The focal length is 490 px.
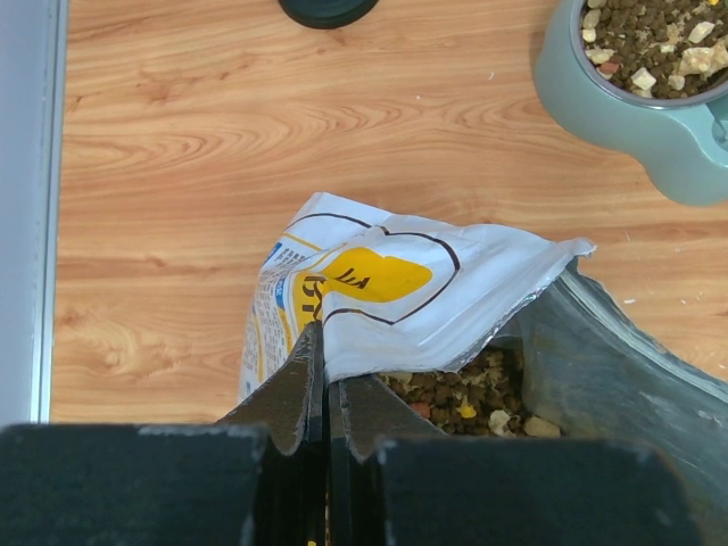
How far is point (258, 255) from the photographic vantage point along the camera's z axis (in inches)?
17.40

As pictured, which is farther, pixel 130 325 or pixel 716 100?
pixel 130 325

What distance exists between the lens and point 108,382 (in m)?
0.45

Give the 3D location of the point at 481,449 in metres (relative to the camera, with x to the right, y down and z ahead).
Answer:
(0.008, 0.013, 0.035)

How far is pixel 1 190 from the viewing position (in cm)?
46.6

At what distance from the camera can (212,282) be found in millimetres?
445

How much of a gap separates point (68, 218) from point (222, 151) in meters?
0.17

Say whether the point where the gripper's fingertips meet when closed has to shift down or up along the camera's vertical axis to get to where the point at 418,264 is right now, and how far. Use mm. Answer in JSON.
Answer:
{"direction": "up", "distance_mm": 21}

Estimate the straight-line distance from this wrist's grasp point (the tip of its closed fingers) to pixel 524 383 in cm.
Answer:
17.1

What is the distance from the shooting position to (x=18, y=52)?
0.49 m

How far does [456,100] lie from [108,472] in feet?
1.46

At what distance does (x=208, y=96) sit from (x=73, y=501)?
492 mm

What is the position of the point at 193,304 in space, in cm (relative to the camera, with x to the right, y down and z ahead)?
(-15.8, 2.9, 44.5)

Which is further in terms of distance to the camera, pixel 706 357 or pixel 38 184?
pixel 38 184

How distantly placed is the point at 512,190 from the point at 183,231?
0.975 ft

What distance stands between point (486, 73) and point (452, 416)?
297 millimetres

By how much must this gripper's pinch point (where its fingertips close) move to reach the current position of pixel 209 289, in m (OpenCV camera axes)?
(-0.131, -0.004, 0.296)

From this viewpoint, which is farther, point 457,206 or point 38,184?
point 38,184

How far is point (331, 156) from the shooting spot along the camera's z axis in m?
0.44

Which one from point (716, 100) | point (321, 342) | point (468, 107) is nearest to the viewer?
point (321, 342)

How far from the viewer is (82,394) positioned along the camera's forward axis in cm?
45.0

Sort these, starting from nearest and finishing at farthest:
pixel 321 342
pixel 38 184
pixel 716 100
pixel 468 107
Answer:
pixel 321 342 → pixel 716 100 → pixel 468 107 → pixel 38 184

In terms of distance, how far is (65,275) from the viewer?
46.5 cm

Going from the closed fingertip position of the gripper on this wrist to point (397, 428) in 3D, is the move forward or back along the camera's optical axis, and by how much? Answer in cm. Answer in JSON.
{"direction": "back", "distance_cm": 6.7}

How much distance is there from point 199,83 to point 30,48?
7.91 inches

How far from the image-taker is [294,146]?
0.45 meters

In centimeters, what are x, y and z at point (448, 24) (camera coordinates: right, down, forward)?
(7.5, -22.1, 44.4)
